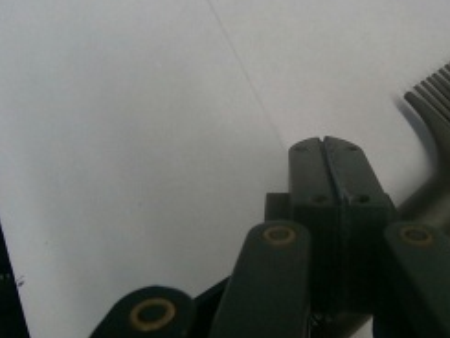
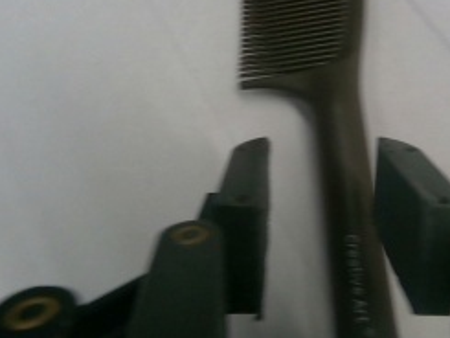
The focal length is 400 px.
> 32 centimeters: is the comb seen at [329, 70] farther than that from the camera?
no
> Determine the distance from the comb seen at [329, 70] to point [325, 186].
~4.5 centimeters
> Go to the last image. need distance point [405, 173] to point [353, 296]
~5.0 centimeters
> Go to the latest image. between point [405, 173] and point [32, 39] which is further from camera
point [32, 39]
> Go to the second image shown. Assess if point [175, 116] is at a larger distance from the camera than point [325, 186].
yes
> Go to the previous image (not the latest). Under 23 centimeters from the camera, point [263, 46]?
yes
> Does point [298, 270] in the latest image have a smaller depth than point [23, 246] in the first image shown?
yes
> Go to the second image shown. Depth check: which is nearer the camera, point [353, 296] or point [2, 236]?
point [353, 296]
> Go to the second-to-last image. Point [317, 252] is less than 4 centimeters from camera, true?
no
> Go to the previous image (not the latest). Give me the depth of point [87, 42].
~17.3 centimeters
